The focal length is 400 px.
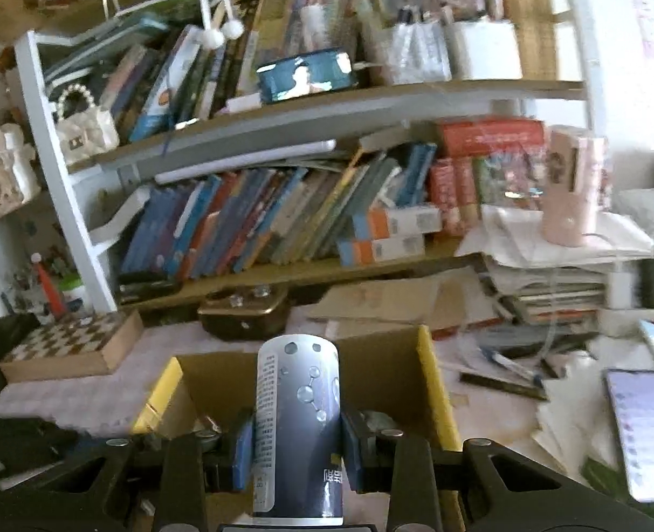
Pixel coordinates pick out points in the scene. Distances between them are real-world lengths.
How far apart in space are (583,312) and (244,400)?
0.441 meters

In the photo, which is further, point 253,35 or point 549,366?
point 253,35

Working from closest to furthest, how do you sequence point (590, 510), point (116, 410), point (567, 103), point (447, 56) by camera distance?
point (590, 510)
point (116, 410)
point (447, 56)
point (567, 103)

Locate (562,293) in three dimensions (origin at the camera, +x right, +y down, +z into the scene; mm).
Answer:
(312, 27, 467)

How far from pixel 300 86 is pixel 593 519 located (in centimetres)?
63.2

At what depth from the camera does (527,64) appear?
567 millimetres

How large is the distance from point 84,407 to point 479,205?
0.729 metres

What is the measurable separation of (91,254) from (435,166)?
0.636 m

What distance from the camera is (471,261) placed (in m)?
0.659

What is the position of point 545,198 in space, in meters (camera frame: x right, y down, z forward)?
(0.320, -0.107, 0.523)

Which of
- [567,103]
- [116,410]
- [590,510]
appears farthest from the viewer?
[567,103]

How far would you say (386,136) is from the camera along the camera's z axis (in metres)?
0.709

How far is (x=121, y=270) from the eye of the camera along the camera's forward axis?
0.743 metres

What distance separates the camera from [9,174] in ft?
1.847

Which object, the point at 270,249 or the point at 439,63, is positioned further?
the point at 270,249

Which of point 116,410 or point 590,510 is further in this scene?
point 116,410

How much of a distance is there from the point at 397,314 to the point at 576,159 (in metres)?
0.341

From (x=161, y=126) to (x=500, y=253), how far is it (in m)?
0.598

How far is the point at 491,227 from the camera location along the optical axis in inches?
23.51

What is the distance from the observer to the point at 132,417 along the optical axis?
1.485ft

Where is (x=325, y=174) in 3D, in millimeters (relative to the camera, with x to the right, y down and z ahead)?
(-2, -160, 690)

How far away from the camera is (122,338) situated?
1.997ft

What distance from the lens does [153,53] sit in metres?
0.585
